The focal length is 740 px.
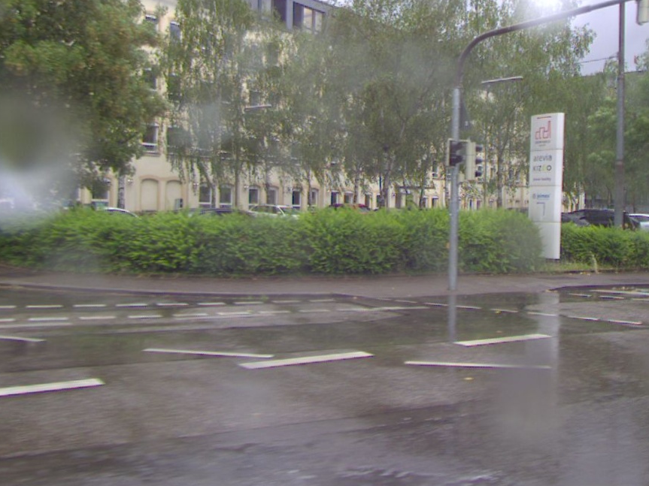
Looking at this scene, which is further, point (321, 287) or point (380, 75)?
point (380, 75)

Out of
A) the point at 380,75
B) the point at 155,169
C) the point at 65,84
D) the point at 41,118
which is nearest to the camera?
the point at 41,118

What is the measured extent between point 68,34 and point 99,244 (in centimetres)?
802

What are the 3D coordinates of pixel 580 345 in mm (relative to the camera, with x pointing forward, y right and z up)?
(8568, 2995, -1158)

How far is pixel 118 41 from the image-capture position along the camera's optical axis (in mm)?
19477

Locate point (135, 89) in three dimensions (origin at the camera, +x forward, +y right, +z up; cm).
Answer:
(2251, -568, 448)

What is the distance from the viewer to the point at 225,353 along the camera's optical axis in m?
16.2

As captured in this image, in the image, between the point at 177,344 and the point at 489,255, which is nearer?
the point at 177,344

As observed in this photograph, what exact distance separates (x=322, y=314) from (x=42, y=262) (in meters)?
6.83

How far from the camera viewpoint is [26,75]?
1877cm

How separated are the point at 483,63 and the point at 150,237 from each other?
19322mm

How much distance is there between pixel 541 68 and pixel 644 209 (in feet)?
44.6

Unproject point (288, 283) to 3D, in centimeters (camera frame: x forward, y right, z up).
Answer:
(1465, -70, -76)

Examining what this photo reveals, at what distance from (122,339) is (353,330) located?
16.7 ft

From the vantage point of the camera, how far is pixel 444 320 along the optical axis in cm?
1804

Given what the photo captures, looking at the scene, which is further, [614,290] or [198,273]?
[614,290]

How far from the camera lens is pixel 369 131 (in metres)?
26.2

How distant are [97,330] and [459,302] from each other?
8.56 metres

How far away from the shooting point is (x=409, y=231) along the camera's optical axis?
57.3 ft

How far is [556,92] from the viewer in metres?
34.7

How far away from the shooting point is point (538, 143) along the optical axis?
21.0 meters

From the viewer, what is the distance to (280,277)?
645 inches

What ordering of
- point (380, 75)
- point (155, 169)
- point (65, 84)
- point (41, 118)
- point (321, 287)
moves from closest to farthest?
point (321, 287) → point (41, 118) → point (65, 84) → point (380, 75) → point (155, 169)
